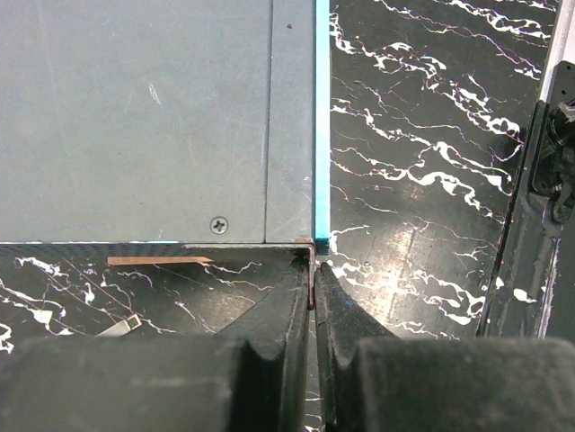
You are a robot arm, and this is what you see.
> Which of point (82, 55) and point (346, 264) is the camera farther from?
point (346, 264)
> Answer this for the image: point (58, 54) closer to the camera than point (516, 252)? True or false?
true
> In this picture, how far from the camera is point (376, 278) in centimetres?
roughly 43.6 centimetres
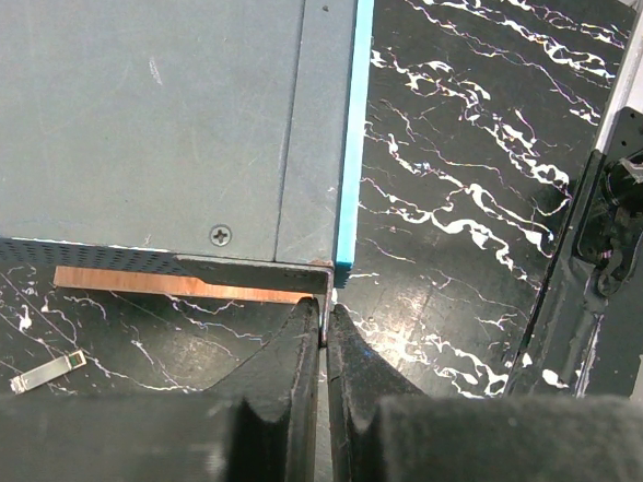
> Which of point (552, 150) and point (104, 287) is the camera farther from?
point (552, 150)
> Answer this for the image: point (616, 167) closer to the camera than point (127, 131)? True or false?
false
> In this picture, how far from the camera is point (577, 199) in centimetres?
roughly 50.7 centimetres
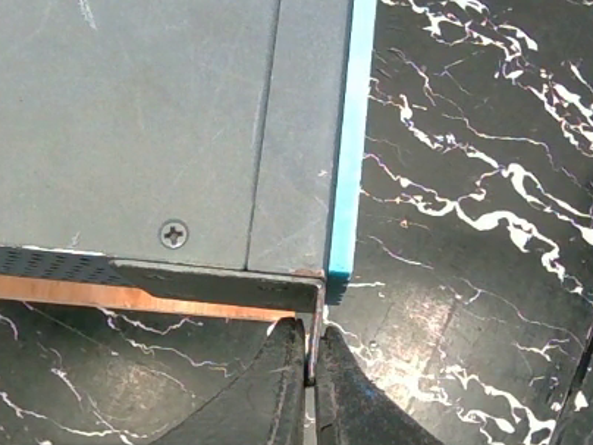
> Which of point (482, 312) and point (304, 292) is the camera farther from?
point (482, 312)
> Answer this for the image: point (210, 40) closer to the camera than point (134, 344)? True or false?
true
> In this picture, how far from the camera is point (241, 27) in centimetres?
roughly 13.2 centimetres
